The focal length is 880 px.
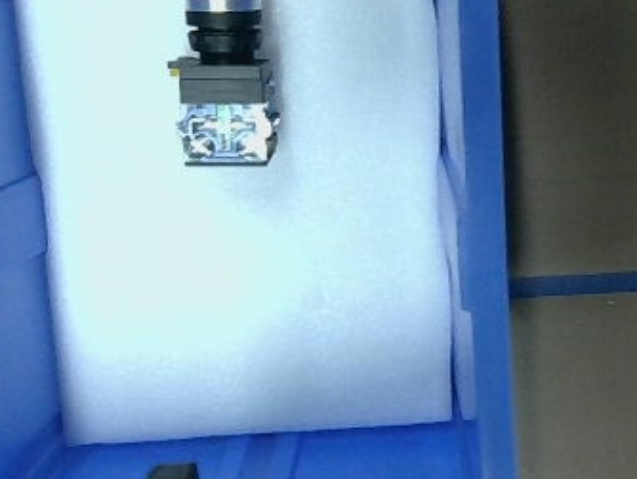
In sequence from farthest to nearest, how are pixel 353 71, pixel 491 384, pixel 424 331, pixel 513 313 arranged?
pixel 513 313
pixel 424 331
pixel 353 71
pixel 491 384

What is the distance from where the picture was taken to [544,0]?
0.377 metres

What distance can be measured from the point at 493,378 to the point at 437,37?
0.147 metres

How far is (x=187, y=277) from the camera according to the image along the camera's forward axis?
0.391 m

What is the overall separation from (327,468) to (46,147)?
0.583 feet

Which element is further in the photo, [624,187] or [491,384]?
[624,187]

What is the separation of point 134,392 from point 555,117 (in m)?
0.223

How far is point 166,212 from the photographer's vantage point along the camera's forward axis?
38.5 centimetres

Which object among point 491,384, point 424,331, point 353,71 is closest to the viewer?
point 491,384

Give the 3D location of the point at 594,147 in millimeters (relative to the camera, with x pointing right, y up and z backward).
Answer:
(125, 41, -391)

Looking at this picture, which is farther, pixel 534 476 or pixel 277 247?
pixel 534 476

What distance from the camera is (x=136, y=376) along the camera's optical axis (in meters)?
0.404

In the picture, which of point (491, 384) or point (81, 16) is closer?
point (491, 384)

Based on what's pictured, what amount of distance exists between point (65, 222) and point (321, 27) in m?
0.137

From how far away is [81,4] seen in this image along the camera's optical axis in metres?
0.366

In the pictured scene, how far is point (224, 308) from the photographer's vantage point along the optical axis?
15.46 inches

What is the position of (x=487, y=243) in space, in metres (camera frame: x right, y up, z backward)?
(0.051, -0.001, -0.267)

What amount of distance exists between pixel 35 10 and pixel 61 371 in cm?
15.6

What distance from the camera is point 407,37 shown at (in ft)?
1.162

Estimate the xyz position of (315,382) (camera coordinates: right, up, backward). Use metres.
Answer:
(-0.001, -0.062, -0.395)

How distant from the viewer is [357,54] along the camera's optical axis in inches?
14.12

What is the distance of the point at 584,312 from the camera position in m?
0.412

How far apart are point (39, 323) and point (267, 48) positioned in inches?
5.90
